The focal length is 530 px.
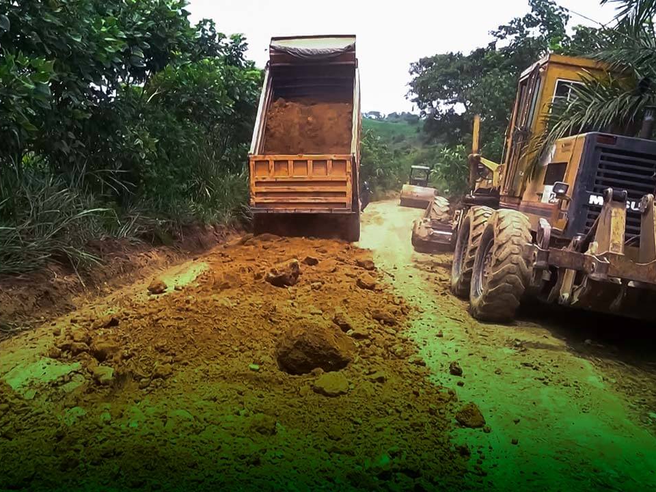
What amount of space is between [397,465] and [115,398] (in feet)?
5.33

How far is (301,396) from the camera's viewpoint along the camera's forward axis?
3.12 meters

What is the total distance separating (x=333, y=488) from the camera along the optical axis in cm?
232

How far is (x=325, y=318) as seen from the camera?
176 inches

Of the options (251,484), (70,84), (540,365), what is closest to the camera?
(251,484)

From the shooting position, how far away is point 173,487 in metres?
2.24

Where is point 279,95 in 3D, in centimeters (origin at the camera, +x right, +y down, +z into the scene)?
(-92, -286, 1010)

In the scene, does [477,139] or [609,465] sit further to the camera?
[477,139]

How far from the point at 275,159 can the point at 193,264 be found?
6.78 ft

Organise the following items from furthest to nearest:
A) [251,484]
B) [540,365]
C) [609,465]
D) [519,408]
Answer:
[540,365]
[519,408]
[609,465]
[251,484]

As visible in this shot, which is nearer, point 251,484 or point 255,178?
point 251,484

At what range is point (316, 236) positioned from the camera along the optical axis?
9.27 metres

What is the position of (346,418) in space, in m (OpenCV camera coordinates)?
(0.10, 0.94, 2.91)

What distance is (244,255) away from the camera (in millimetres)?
7319

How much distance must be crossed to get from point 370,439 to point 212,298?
2489mm

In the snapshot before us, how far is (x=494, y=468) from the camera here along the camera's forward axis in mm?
2594

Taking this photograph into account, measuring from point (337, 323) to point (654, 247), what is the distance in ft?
8.07

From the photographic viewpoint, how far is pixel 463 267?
603 centimetres

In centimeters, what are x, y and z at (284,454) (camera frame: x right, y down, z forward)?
(-21, 99, 254)

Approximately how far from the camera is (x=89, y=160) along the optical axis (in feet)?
22.9

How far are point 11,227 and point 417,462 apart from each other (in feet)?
14.5

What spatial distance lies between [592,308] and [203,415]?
133 inches

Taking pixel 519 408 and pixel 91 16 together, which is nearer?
pixel 519 408
